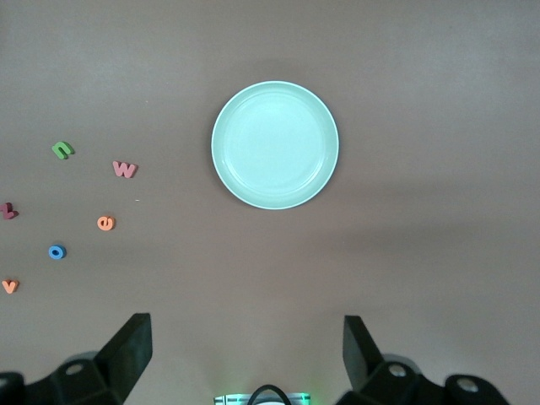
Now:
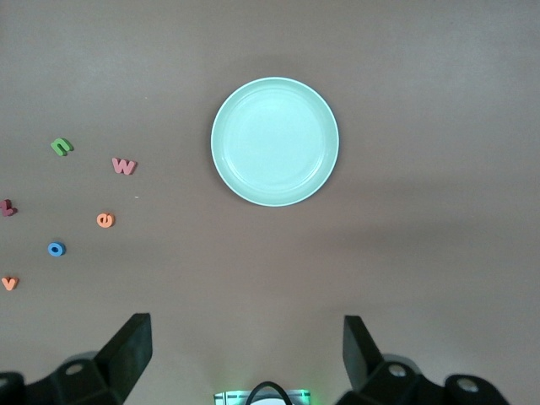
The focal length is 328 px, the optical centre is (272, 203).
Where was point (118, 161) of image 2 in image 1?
[119, 164]
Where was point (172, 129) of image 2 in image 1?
[173, 132]
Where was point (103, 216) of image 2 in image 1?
[103, 219]
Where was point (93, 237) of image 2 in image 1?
[93, 240]
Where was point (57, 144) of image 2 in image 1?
[58, 148]
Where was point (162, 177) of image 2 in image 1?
[163, 180]
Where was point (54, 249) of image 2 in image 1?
[54, 252]
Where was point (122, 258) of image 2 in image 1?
[123, 261]
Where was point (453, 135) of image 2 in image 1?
[452, 138]
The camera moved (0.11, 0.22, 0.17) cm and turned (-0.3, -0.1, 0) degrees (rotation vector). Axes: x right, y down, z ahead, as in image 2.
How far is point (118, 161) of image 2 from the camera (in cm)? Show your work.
Same point in image 1: (119, 164)
Lens distortion: small
Without the rotation = (119, 164) rotated by (0.3, 0.1, 0) degrees = (120, 162)
Parallax in x = 120 - 118 = 2 px, too small to triangulate
Estimated depth: about 53.0 cm
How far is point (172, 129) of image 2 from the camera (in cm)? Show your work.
Same point in image 1: (173, 132)
Lens distortion: small
Without the rotation = (173, 132) rotated by (0.3, 0.1, 0) degrees = (174, 130)
Parallax in x = 174 - 172 = 2 px, too small to triangulate
Estimated depth: about 52.1 cm
